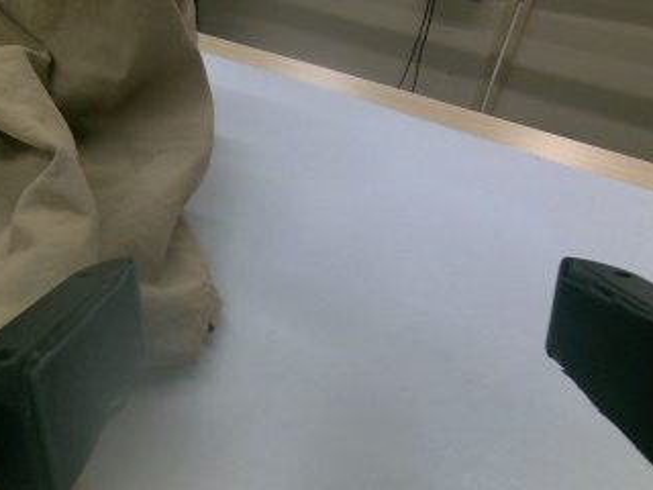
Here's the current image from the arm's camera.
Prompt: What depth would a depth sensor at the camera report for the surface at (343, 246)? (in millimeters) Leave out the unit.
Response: 239

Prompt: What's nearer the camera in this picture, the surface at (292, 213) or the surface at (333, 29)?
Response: surface at (292, 213)

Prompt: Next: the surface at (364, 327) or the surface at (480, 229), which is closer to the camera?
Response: surface at (364, 327)

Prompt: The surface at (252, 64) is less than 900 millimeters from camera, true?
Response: Yes

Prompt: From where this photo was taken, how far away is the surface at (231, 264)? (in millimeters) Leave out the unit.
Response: 220

